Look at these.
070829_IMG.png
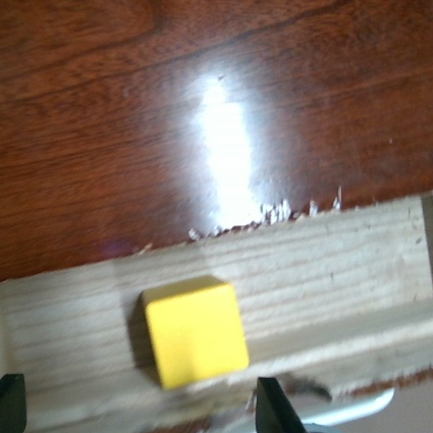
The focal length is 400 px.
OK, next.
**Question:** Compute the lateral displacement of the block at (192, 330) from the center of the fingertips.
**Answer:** 2.4 centimetres to the right

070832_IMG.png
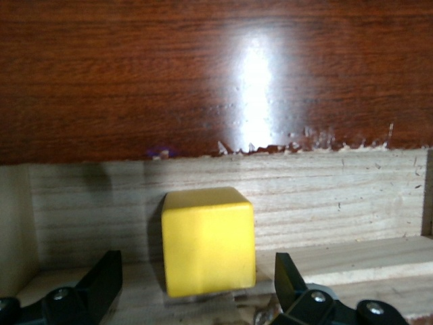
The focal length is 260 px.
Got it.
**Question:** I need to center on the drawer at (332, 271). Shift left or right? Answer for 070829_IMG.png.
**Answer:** Right

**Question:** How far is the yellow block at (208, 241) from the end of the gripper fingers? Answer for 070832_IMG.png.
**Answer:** 2.7 centimetres

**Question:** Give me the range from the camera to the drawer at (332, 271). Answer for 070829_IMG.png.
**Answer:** 27.2 centimetres

